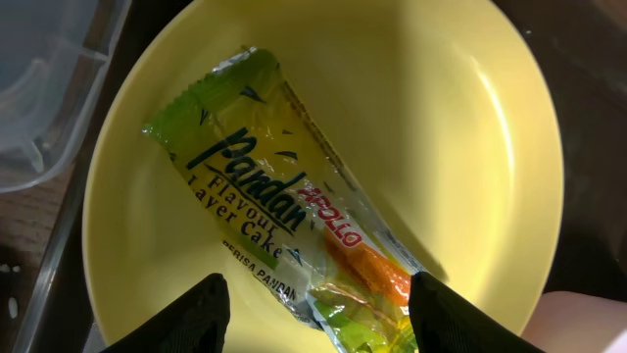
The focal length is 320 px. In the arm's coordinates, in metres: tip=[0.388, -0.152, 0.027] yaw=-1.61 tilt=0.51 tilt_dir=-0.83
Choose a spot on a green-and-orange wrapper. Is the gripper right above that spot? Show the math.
Green-and-orange wrapper: at (293, 212)
Where the gripper would land: (294, 267)
Offset right in the picture ≈ 0.000 m
Offset up in the picture ≈ 0.019 m
Picture right, in the arm's axes = (cos(yaw), sin(yaw)) = (cos(-1.61), sin(-1.61)) = (-0.039, -0.999)
Picture up, in the arm's axes = (-sin(yaw), cos(yaw)) = (0.999, -0.039)
Move = offset right · picture right + offset up · picture up = 0.000 · (-0.039, -0.999) + 0.019 · (0.999, -0.039) = (0.019, -0.001) m
Target = tip + move = (0.388, -0.152) + (0.019, -0.001) = (0.407, -0.153) m
Length of the move = √(0.019² + (-0.001)²) = 0.019 m
Lined up (within 0.02 m)? 0.019 < 0.02, so yes
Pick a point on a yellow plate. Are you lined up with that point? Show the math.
Yellow plate: at (470, 147)
Where the gripper would land: (294, 267)
Offset right in the picture ≈ 0.086 m
Offset up in the picture ≈ 0.042 m
Picture right, in the arm's axes = (cos(yaw), sin(yaw)) = (cos(-1.61), sin(-1.61)) = (-0.039, -0.999)
Picture up, in the arm's axes = (-sin(yaw), cos(yaw)) = (0.999, -0.039)
Move = offset right · picture right + offset up · picture up = 0.086 · (-0.039, -0.999) + 0.042 · (0.999, -0.039) = (0.039, -0.088) m
Target = tip + move = (0.388, -0.152) + (0.039, -0.088) = (0.427, -0.240) m
Length of the move = √(0.039² + (-0.088)²) = 0.096 m
Lined up (within 0.02 m)? 0.096 ≥ 0.02, so no
